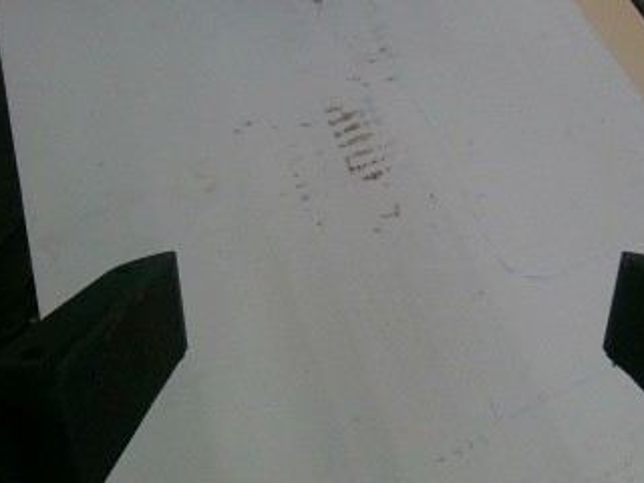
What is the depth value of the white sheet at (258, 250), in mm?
The distance between the lens and the white sheet at (258, 250) is 307 millimeters.
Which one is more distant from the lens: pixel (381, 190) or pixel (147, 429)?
Comparing how far pixel (381, 190) and pixel (147, 429) are from the camera, the farther is pixel (381, 190).
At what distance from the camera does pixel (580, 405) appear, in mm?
The camera is separated from pixel (580, 405) by 279 millimeters.
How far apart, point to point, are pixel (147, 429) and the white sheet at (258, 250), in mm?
A string stretched from pixel (147, 429) to the white sheet at (258, 250) would measure 128 millimeters.
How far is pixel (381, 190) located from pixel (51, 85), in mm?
The actual distance between pixel (381, 190) and pixel (51, 85) is close to 266 millimeters.
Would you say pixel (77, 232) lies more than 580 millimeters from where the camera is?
Nope.
